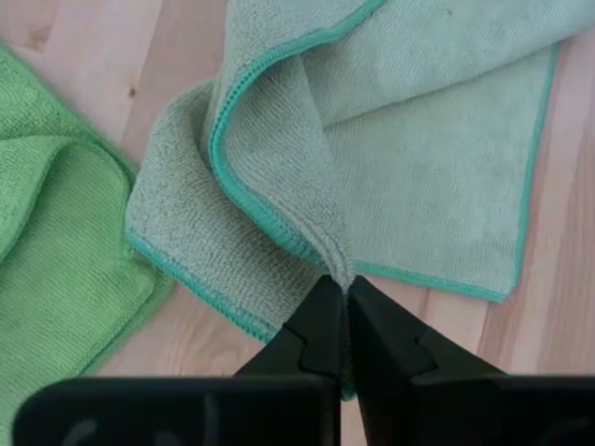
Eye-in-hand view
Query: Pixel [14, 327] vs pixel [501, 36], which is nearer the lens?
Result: Pixel [14, 327].
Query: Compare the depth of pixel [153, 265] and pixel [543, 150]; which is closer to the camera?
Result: Pixel [153, 265].
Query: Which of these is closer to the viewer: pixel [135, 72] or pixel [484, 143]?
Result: Pixel [135, 72].
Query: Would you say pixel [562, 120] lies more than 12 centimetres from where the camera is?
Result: Yes.
